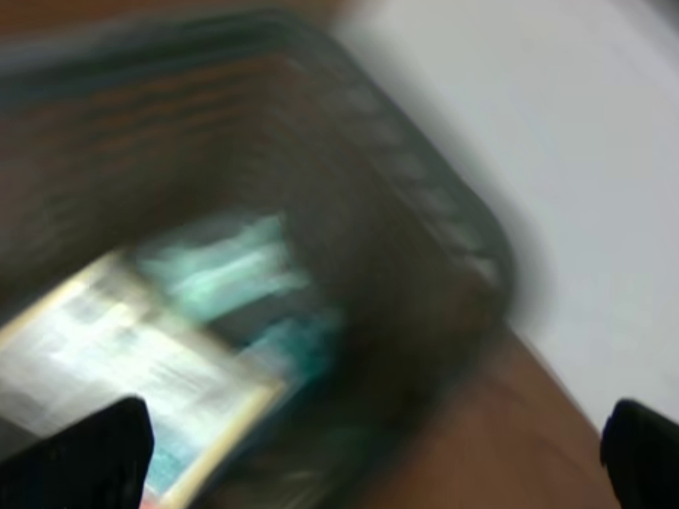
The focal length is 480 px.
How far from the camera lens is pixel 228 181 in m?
0.44

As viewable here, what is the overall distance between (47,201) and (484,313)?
1.015ft

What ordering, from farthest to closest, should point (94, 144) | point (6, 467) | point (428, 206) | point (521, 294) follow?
1. point (428, 206)
2. point (521, 294)
3. point (94, 144)
4. point (6, 467)

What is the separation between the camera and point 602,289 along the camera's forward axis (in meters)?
0.54

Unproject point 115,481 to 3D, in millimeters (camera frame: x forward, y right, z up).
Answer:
(91, -42, -42)

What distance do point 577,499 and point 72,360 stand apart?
58.8 centimetres

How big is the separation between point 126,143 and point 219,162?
92mm

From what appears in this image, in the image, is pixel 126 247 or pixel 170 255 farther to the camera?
pixel 170 255

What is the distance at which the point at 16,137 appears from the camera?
27.0 centimetres

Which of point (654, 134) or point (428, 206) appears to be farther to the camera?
point (654, 134)

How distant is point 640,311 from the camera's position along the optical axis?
513 mm

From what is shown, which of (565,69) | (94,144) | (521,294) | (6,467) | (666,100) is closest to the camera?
(6,467)

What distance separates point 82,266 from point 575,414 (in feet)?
2.02

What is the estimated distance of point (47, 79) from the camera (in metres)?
0.26

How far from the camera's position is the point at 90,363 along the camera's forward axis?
42.8 centimetres

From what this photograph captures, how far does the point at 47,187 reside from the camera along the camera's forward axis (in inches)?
12.13

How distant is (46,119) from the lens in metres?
0.27

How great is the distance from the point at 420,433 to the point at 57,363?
32.1 centimetres

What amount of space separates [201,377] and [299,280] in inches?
5.68

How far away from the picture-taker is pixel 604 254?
52.0 centimetres

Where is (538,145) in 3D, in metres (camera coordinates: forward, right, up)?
(0.529, 0.229, 0.124)

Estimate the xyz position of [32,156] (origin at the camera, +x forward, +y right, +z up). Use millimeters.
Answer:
(284, -175, 56)
